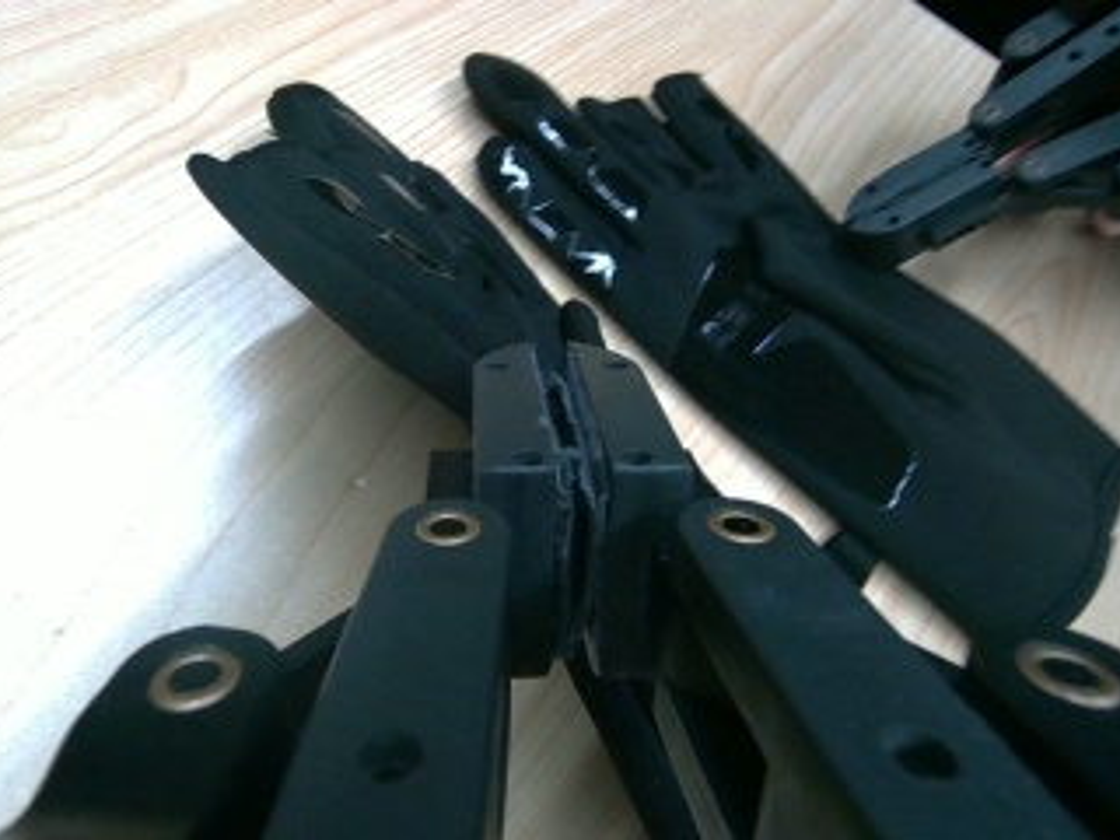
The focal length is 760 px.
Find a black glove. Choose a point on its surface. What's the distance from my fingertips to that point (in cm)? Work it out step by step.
Where the fingertips would meet: at (565, 433), depth ~ 11.2 cm
Black glove: at (876, 393), depth ~ 20.2 cm
Ahead = object depth - fingertip depth = 20.2 - 11.2 = 9.0 cm
Right of the fingertips ~ 9.1 cm
Down from the fingertips ~ -0.9 cm
Distance = sqrt(ahead**2 + right**2 + down**2) = sqrt(9.0**2 + 9.1**2 + (-0.9)**2) = 12.8 cm
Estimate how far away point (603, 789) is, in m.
0.149
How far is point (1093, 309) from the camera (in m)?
0.271
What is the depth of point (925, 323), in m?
0.229
